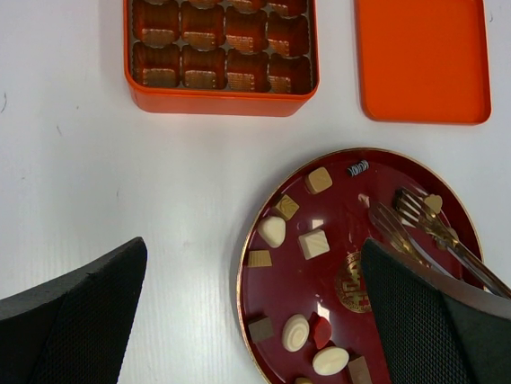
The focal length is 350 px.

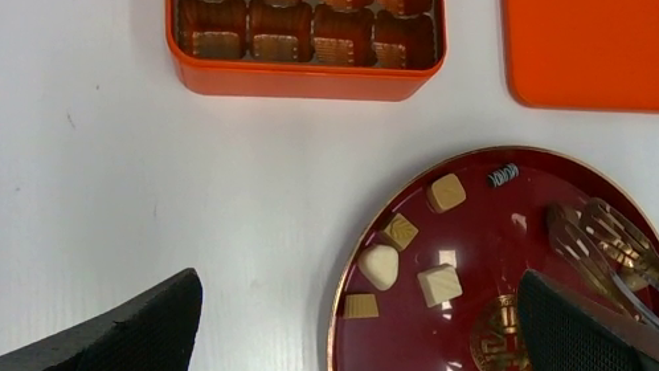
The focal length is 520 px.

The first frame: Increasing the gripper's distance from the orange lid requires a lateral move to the left.
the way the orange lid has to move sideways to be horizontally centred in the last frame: left.
